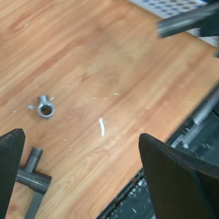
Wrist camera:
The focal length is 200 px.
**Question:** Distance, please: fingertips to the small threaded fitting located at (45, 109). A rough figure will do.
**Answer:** 19 cm

